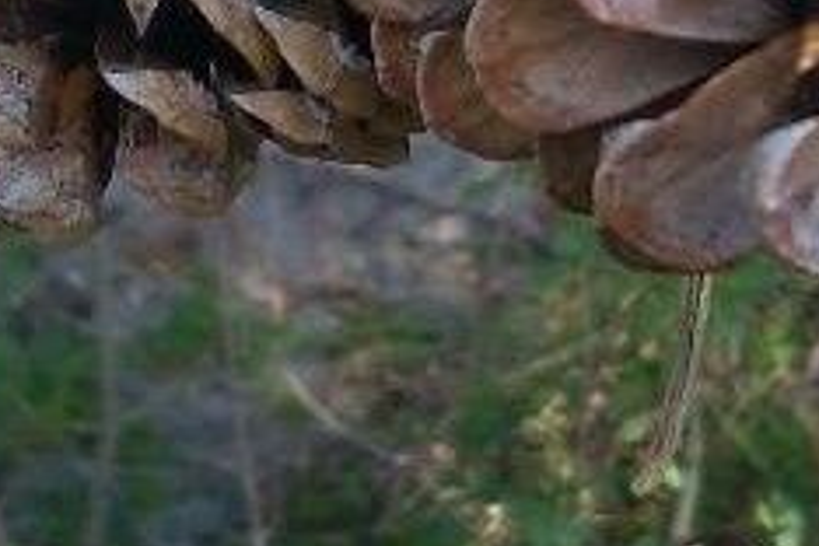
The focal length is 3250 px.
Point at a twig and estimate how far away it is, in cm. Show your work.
Position in the image: (677, 383)
Endpoints: (645, 491), (708, 274)
Size in the image = sqrt((708 - 645)**2 + (491 - 274)**2) = 226 px
Physical size ~ 2.1 cm
Distance from the camera = focal length * physical size / size in the image = 3250 * 2.1 / 226 = 30.2 cm
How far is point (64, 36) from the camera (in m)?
0.304
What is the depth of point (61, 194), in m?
0.297
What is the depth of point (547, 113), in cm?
25.8
